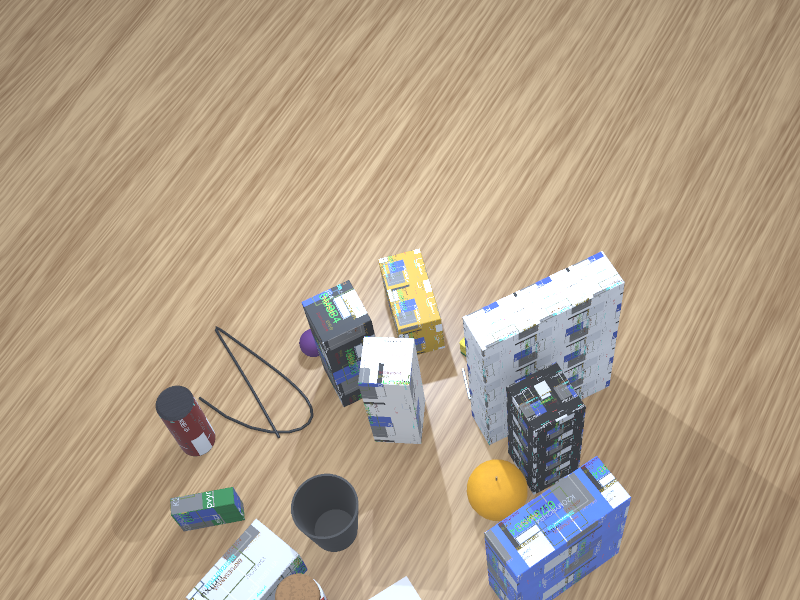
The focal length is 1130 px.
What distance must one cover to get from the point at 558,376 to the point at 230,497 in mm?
475

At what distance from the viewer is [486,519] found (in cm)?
155.1

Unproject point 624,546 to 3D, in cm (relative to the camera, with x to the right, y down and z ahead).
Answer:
(30.1, 33.0, 151.4)

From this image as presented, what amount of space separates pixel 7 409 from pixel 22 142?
516 mm

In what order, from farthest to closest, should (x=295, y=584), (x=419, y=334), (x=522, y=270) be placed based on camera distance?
(x=522, y=270) > (x=419, y=334) > (x=295, y=584)

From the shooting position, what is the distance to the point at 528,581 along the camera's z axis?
133.7 centimetres

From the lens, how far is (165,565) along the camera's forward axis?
1.56 m

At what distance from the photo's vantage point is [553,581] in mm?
1413

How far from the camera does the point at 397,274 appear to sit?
65.20 inches

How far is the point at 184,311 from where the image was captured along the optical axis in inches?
69.48

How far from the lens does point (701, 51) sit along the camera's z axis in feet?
6.32

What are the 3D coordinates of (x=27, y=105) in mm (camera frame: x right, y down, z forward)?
(-663, -346, 2012)

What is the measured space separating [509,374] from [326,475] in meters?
0.28

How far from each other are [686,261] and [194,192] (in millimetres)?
803

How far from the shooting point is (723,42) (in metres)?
1.93

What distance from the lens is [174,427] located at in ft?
5.07

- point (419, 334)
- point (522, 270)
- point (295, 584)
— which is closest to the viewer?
point (295, 584)

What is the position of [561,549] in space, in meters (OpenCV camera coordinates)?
(0.188, 0.290, 1.316)

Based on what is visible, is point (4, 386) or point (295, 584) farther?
point (4, 386)

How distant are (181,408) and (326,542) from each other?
267 mm

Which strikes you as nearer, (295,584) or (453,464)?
(295,584)

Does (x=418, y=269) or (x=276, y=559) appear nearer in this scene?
(x=276, y=559)

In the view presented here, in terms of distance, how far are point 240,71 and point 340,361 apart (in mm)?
703
